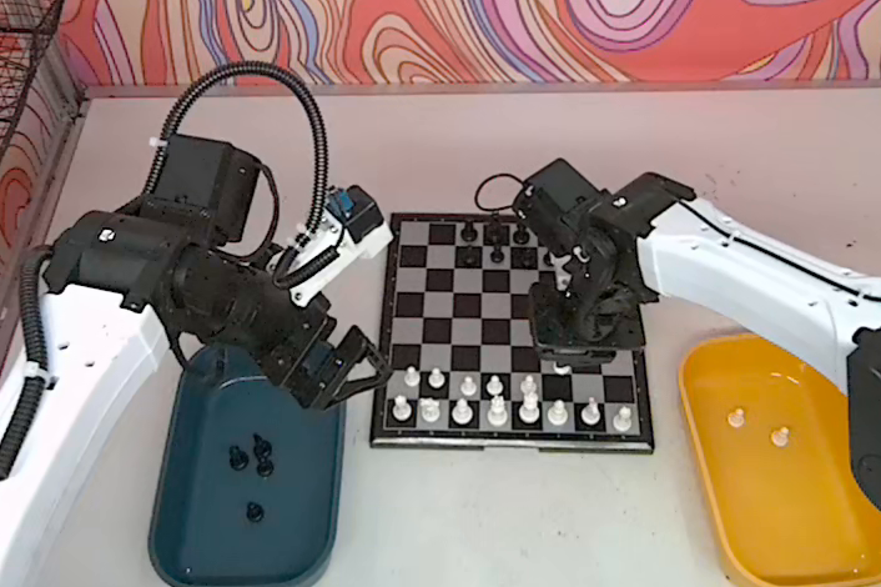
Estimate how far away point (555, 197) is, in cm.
75.4
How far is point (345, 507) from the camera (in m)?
0.893
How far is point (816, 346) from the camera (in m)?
0.557
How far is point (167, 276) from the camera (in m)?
0.525
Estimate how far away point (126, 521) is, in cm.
80.6
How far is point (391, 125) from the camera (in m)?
1.270
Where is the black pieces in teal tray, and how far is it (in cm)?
(263, 457), 89.2 cm
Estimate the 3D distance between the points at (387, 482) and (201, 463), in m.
0.183
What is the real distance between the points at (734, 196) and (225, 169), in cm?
71.8
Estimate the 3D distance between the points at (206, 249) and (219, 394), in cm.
43.6
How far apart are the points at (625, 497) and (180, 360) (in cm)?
48.4
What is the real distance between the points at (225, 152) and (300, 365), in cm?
16.2
